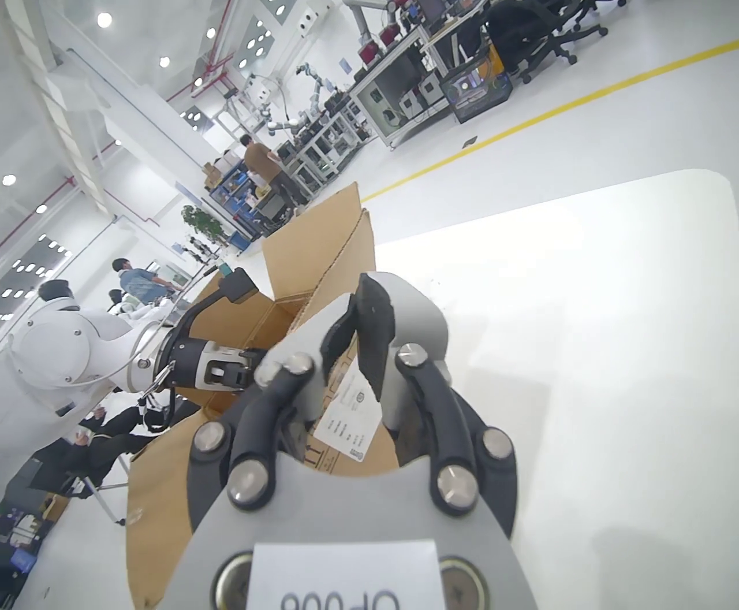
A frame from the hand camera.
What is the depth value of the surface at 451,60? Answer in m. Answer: 2.480 m
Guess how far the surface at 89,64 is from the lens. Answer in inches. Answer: 129.6 in
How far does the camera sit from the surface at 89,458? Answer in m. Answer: 1.835 m
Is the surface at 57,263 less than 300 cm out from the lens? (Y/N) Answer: N
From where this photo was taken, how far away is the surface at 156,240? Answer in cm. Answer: 576.2 cm
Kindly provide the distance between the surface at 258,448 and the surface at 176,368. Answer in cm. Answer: 29.3 cm
